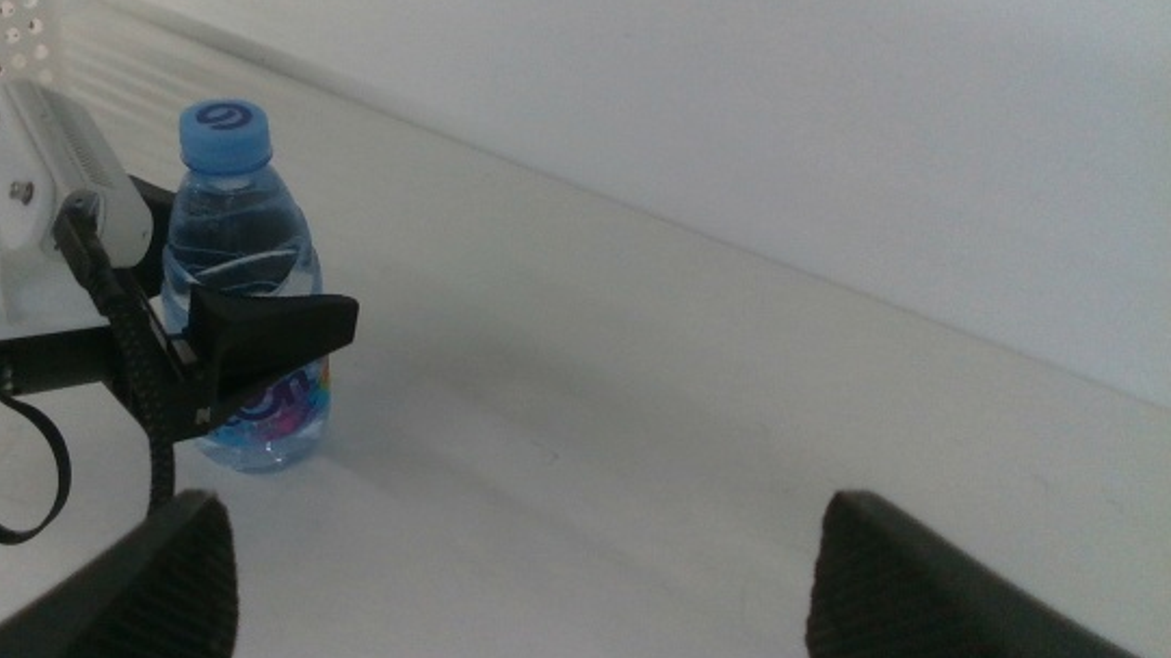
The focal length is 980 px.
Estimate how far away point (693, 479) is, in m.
0.447
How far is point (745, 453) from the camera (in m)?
0.460
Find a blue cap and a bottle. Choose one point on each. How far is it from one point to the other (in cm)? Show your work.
Blue cap: at (226, 139), depth ≈ 34.5 cm
Bottle: at (241, 249), depth ≈ 36.3 cm
Offset in the image plane ≈ 3.8 cm
Depth offset = 36.3 − 34.5 = 1.8 cm
Straight-line distance = √(offset in the image plane² + depth offset²) = √(3.8² + 1.8²) = 4.2 cm
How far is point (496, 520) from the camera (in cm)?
42.5
